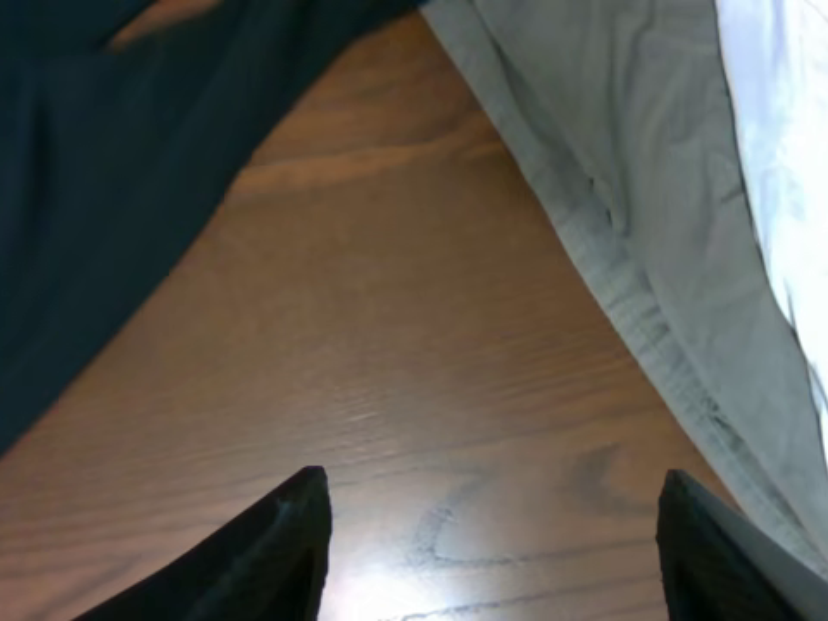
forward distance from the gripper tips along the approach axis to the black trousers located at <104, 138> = 25.5 centimetres
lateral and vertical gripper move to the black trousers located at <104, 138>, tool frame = left by 22.5 centimetres, then up by 2.8 centimetres
